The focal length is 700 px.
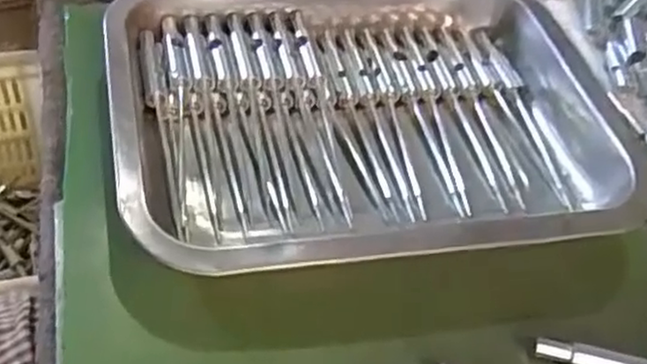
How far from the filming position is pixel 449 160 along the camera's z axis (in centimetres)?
40.1

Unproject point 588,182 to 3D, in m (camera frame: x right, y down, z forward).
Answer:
(0.136, 0.000, 0.386)

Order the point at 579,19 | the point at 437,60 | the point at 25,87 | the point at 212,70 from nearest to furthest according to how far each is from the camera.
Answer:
the point at 212,70 → the point at 437,60 → the point at 579,19 → the point at 25,87

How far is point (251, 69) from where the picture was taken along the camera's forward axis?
14.93 inches

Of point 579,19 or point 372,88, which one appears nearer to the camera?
point 372,88

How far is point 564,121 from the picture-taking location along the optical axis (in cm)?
41.3

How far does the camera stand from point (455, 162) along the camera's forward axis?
399 millimetres

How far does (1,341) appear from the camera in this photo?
0.404 metres

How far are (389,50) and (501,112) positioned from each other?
0.074 meters

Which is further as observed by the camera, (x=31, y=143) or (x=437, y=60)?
(x=31, y=143)

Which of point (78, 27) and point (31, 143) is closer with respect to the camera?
point (78, 27)

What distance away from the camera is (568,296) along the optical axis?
0.356 m

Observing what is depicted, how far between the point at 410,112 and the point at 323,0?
0.096 m

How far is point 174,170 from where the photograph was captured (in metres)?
0.350

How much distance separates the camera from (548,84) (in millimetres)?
425

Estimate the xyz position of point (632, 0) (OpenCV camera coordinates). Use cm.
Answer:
(20.0, -11.9, 48.6)

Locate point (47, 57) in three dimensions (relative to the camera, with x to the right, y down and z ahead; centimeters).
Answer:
(-15.9, -7.2, 38.8)

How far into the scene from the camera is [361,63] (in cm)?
41.6

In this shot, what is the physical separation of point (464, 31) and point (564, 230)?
0.160m

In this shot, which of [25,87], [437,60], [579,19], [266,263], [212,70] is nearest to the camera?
[266,263]

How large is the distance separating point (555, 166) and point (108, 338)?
0.834 ft

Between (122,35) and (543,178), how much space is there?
23.7 centimetres

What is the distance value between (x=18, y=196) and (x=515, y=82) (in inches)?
28.50
